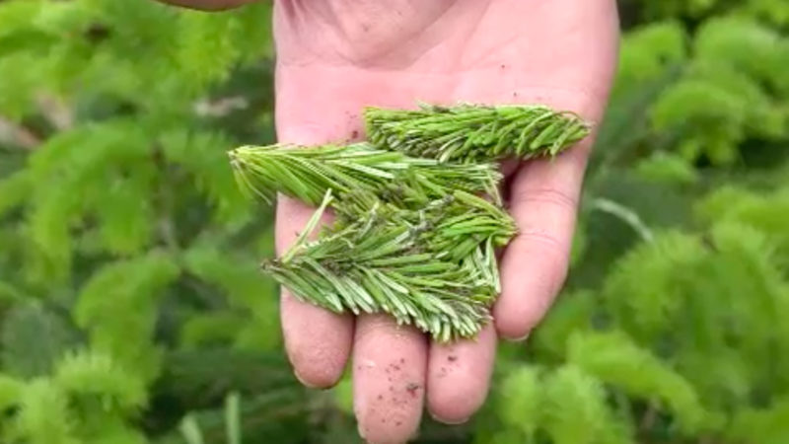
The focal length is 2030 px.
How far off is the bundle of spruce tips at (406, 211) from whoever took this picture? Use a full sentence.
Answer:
Measured from the camera, the bundle of spruce tips at (406, 211) is 52.7 centimetres away.
